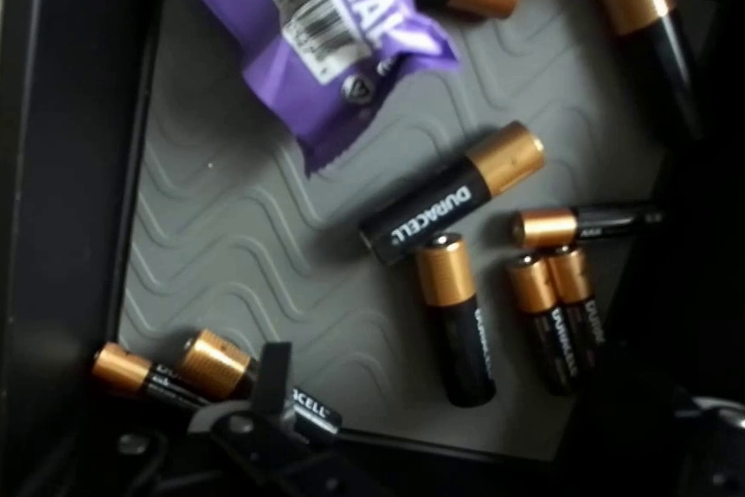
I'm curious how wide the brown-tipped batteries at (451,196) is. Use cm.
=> ~1.2 cm
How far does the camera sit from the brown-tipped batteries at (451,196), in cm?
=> ~15.7 cm
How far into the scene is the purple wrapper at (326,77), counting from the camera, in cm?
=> ~13.6 cm
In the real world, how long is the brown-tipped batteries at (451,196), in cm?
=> ~4.9 cm
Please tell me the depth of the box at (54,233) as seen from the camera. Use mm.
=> ~136 mm
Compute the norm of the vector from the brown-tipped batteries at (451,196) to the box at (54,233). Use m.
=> ~0.092 m
